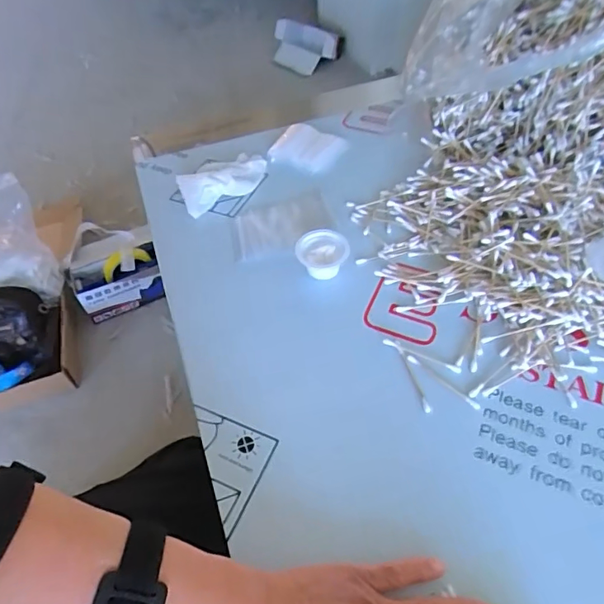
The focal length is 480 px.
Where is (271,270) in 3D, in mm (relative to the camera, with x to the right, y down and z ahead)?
(-31, -33, 500)

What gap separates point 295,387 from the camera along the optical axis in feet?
1.385

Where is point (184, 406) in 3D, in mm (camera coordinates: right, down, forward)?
(-228, 203, 935)

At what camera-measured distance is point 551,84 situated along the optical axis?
49.9 centimetres

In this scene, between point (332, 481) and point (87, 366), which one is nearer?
point (332, 481)

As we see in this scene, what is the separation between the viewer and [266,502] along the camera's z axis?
370mm

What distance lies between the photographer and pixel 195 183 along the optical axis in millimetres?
566

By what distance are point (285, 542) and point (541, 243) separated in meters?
0.363

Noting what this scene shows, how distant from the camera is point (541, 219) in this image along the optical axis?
18.87 inches

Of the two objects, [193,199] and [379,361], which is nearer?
[379,361]

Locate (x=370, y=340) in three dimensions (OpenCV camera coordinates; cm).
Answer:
(6.4, 3.6, 44.9)

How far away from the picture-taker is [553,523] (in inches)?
13.73

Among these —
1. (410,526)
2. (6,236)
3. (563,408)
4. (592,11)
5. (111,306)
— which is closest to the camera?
(410,526)

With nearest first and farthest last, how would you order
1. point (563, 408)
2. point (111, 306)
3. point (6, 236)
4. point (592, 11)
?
point (563, 408)
point (592, 11)
point (6, 236)
point (111, 306)

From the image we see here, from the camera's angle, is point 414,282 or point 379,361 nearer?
point 379,361

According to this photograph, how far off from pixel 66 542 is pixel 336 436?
212 millimetres

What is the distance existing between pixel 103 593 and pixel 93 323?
0.867 m

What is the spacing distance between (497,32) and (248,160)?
316 mm

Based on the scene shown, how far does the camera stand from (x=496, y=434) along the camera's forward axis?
0.391 metres

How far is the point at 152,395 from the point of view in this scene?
3.108ft

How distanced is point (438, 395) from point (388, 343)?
64 millimetres

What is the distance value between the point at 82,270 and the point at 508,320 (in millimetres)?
886

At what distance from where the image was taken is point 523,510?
14.02 inches
